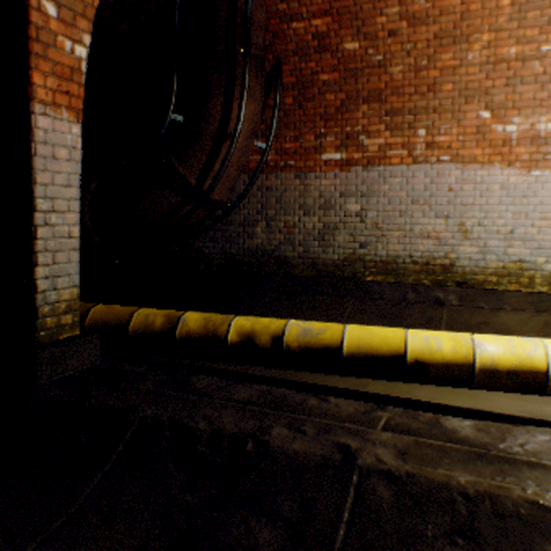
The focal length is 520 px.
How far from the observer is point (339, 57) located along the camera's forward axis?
7147 mm

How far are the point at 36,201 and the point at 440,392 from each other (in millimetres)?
3910

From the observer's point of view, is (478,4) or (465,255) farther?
(465,255)

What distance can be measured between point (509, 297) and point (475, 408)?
274 cm

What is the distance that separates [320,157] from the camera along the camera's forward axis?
773cm

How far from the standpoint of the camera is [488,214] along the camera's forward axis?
701 cm

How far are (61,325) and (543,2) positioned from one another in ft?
20.4

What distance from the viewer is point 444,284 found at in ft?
24.0

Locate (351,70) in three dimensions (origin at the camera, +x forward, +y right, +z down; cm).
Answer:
(720, 102, -283)

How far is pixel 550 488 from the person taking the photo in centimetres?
236

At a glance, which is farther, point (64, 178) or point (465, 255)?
point (465, 255)

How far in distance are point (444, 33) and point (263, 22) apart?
7.63ft

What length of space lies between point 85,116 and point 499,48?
6.69 metres

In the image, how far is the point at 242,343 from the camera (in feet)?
14.5

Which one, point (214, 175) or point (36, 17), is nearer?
point (36, 17)

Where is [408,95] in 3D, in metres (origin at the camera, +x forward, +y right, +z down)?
(7.09, 1.77, -2.44)

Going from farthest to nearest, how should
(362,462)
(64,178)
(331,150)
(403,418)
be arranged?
(331,150)
(64,178)
(403,418)
(362,462)

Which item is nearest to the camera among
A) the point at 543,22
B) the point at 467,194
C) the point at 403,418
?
the point at 403,418

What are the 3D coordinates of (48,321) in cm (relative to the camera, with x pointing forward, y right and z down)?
(360, -161, 32)

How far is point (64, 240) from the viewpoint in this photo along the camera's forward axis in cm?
368

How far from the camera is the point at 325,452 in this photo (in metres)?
2.61

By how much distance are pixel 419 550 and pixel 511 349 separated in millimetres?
2238

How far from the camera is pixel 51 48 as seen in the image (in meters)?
3.38
